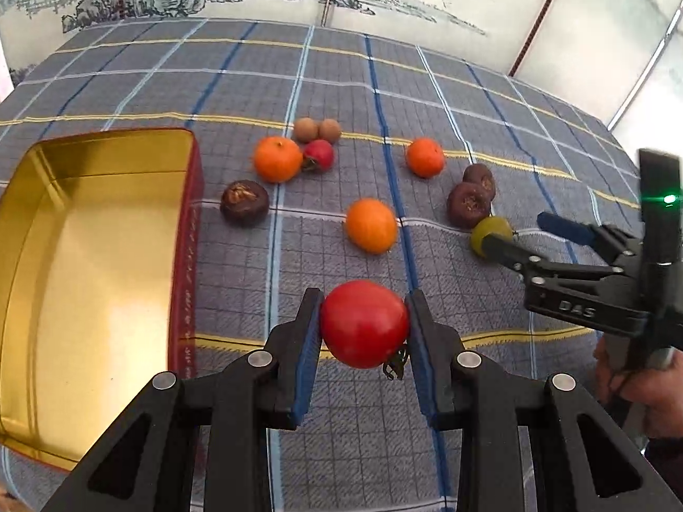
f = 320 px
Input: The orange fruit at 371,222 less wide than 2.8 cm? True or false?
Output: false
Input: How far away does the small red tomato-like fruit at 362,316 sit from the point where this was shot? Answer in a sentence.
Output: That's 9.9 cm.
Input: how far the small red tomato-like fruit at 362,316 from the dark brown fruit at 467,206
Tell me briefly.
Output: About 20.1 cm apart.
